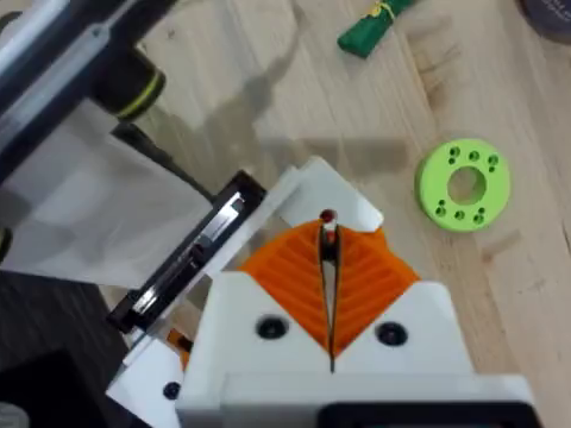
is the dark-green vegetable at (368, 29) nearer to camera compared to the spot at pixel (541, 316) yes
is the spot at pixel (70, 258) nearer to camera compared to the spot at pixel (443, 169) yes
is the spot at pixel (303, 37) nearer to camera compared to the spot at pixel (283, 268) no
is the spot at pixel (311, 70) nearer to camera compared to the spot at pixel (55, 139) no
